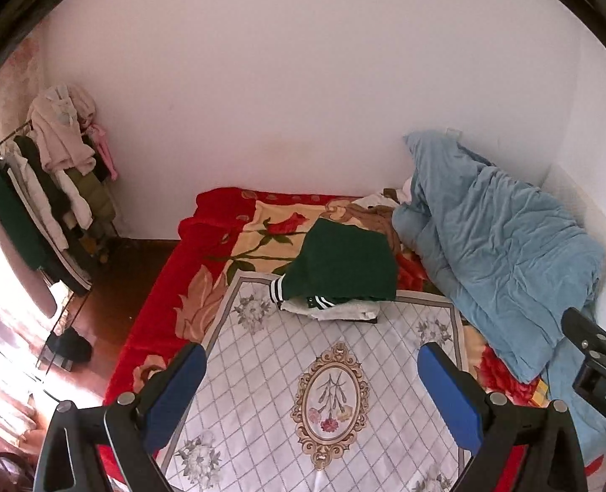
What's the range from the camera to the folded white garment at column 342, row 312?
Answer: ~27.9 in.
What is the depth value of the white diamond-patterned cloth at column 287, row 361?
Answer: ~26.2 in.
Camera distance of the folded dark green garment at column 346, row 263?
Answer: ~27.7 in.
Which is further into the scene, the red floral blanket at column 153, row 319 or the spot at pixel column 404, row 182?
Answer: The spot at pixel column 404, row 182.
